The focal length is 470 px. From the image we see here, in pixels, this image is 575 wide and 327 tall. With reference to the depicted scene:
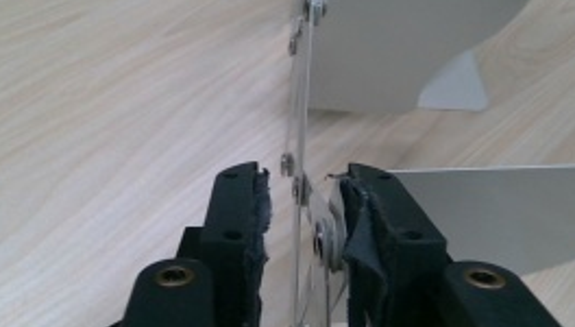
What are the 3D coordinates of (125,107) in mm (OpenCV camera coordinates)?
(-105, -36, 302)

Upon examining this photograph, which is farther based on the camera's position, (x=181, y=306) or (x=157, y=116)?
(x=157, y=116)

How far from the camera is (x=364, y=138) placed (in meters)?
0.310

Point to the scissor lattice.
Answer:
[299,190]

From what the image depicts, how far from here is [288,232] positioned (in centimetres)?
26.7

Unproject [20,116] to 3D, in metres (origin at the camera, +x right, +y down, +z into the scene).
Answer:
(-0.167, -0.029, 0.288)

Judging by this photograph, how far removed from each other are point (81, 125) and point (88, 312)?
119mm

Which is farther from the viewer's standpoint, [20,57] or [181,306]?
[20,57]

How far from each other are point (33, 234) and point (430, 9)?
0.236 m

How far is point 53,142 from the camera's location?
28.1 cm

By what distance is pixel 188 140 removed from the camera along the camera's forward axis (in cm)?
29.3

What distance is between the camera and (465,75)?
35.3cm

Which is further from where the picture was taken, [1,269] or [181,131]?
[181,131]

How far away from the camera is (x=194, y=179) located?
0.278m

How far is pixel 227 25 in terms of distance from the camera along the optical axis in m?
0.354

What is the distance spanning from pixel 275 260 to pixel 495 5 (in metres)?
0.167

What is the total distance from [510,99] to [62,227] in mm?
308

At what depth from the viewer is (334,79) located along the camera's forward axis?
0.281 m
